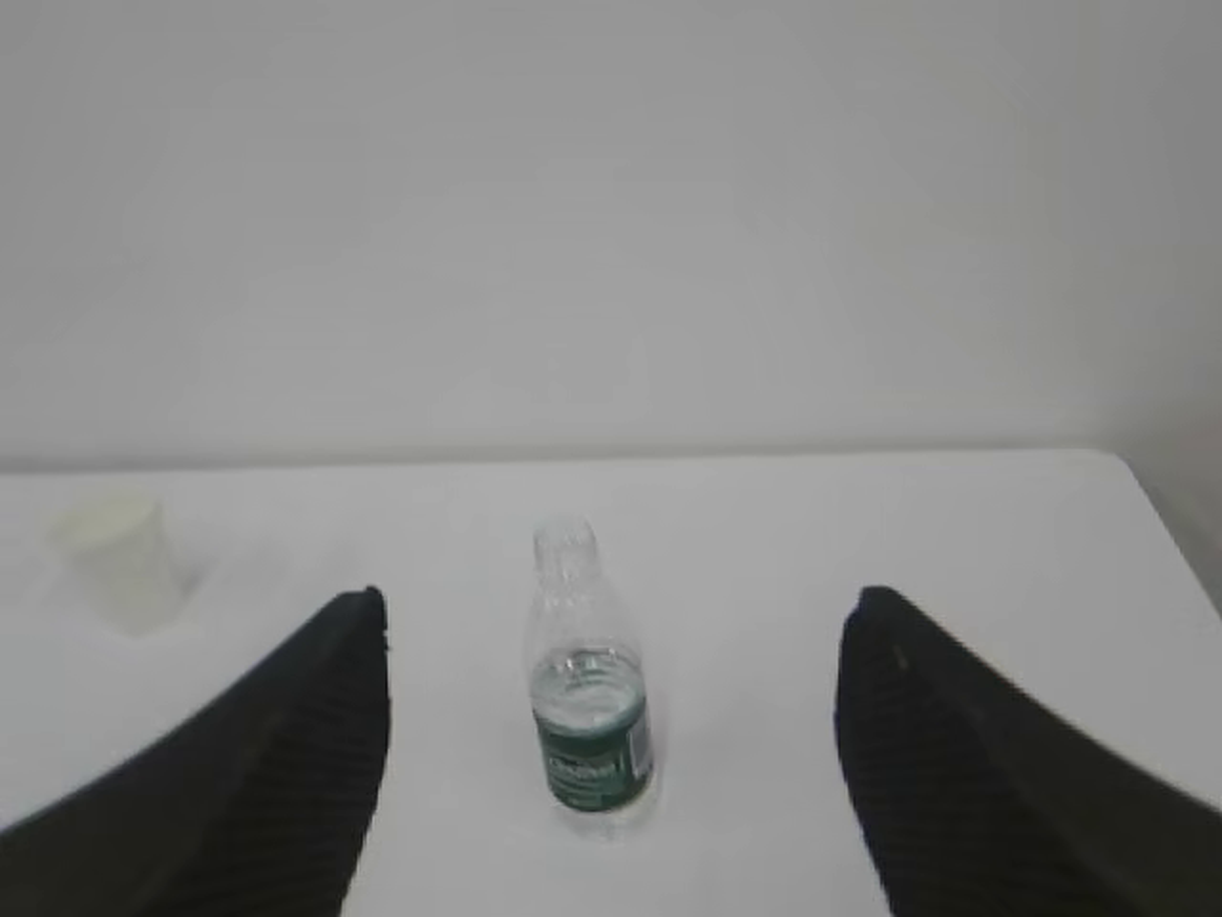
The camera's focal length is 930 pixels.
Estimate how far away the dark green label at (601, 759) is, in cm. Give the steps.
Real size ≈ 5.2 cm
Edge pixels: (544, 768), (652, 752)
Size in the image = sqrt((652 - 544)^2 + (768 - 752)^2) = 109 px
Distance from the camera = focal length * real size / size in the image = 930 * 5.2 / 109 = 44.4 cm
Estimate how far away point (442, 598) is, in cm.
60.5
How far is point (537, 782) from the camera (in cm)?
48.9
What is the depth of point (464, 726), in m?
0.52
